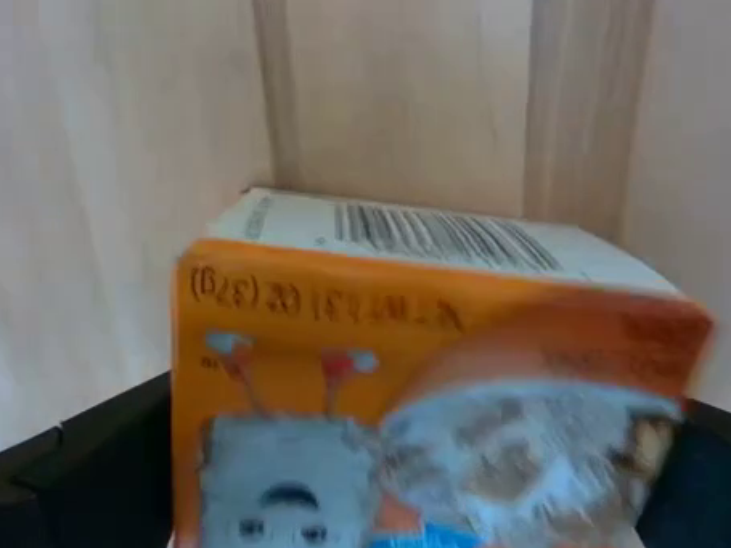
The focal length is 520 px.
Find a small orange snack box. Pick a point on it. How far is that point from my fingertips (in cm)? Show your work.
Where the fingertips would meet: pixel (400, 384), depth ≈ 11.0 cm
Small orange snack box: pixel (434, 359), depth ≈ 7.0 cm
Ahead = object depth - fingertip depth = 7.0 - 11.0 = -4.0 cm
Right of the fingertips ≈ 0.1 cm
Down from the fingertips ≈ -1.0 cm
Total distance = sqrt(ahead^2 + right^2 + down^2) = sqrt((-4.0)^2 + 0.1^2 + (-1.0)^2) = 4.1 cm
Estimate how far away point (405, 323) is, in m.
0.068
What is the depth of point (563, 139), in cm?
10.0
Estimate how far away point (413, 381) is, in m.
0.071
